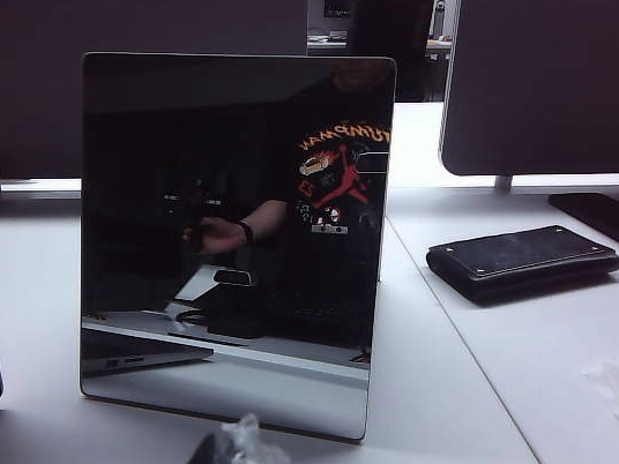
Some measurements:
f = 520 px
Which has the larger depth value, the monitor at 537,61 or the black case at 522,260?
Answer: The monitor is farther.
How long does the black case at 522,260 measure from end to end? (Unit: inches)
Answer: I'd put the black case at 522,260 at 7.0 in.
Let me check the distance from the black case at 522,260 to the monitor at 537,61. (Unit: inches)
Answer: 13.3 in
